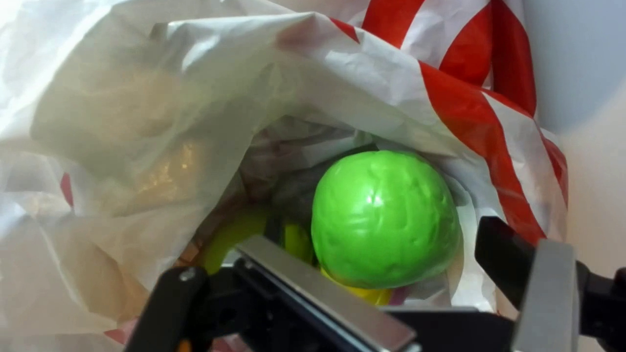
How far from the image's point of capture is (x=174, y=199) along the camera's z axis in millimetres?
170

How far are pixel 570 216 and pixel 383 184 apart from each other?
6.73 inches

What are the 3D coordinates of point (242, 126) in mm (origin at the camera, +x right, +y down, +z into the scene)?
(-33, -23, 163)

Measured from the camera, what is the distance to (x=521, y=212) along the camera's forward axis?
6.52 inches

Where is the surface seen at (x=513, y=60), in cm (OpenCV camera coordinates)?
(10.2, -6.0, 18.5)

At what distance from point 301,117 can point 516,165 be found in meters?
0.10

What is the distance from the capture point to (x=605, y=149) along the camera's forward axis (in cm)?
22.4

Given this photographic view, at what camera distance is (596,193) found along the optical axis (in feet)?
0.78

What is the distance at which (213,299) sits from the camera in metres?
0.10

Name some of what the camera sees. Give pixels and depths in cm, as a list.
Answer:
- green ball [386, 220]: 15.5 cm
- plastic bag [313, 73]: 14.4 cm

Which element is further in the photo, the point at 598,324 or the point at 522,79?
the point at 522,79

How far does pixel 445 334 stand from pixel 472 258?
4.95 inches

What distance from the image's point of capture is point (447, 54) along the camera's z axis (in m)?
0.16

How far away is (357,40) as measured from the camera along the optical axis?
0.437ft

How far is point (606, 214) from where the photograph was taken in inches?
9.57

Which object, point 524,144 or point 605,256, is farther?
point 605,256

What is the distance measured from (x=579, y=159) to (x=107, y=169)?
0.873 feet
